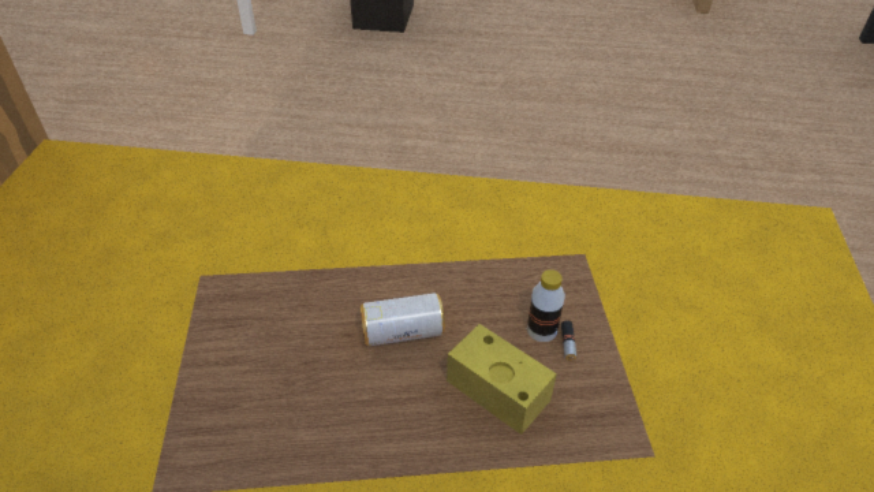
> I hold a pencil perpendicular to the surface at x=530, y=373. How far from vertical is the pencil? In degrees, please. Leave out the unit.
0
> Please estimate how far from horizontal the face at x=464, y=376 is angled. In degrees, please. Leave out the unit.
90
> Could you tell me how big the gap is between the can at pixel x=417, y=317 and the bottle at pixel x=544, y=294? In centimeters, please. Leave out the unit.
13.3
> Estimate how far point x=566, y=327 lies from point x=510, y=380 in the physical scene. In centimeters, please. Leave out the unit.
16.7
